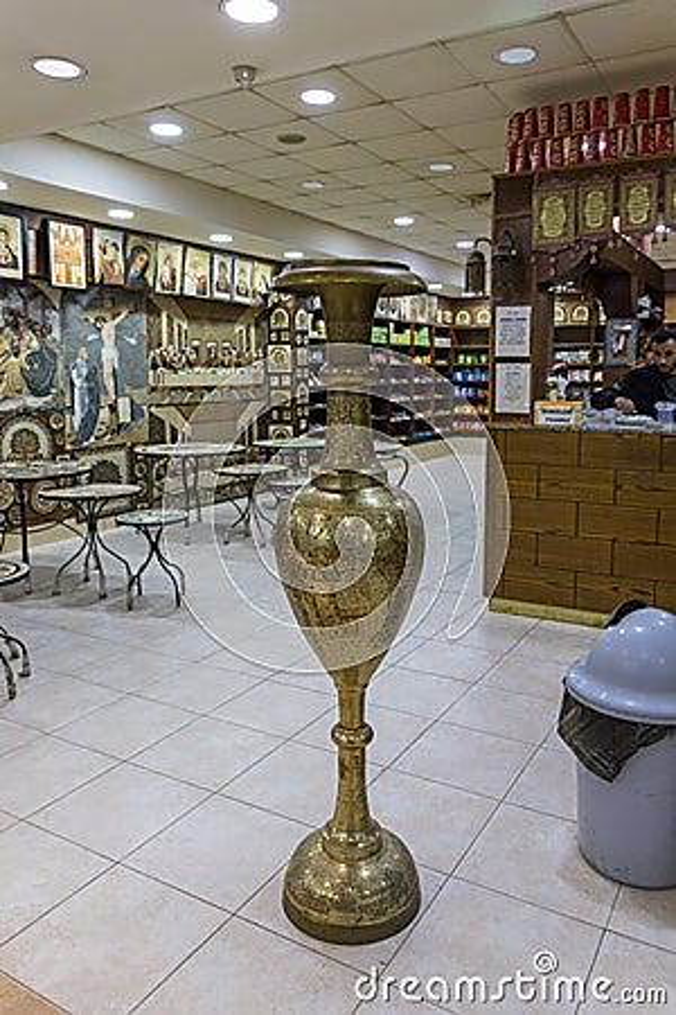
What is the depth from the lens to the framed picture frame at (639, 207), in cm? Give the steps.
Edge pixels: (639, 173), (639, 233)
True size parallel to the image plane ≈ 31.6 cm
Apparent size = 233 - 173 = 60 px
Focal length ≈ 810 px
Distance from the camera = focal length * true size / apparent size = 810 * 31.6 / 60 = 426.6 cm
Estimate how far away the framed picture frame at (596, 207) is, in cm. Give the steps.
Edge pixels: (595, 176), (595, 238)
True size parallel to the image plane ≈ 33.7 cm
Apparent size = 238 - 176 = 62 px
Distance from the camera = focal length * true size / apparent size = 810 * 33.7 / 62 = 440.3 cm
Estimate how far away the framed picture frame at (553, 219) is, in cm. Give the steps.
Edge pixels: (555, 180), (553, 248)
True size parallel to the image plane ≈ 37.9 cm
Apparent size = sqrt((555 - 553)^2 + (248 - 180)^2) = 68 px
Distance from the camera = focal length * true size / apparent size = 810 * 37.9 / 68 = 451.5 cm
